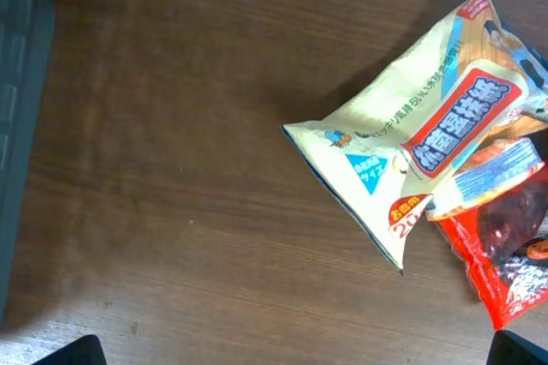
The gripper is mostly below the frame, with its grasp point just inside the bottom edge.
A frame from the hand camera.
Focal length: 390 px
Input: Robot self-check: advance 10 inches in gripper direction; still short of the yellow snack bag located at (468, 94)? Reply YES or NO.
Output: NO
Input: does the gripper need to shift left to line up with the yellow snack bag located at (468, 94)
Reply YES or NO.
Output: NO
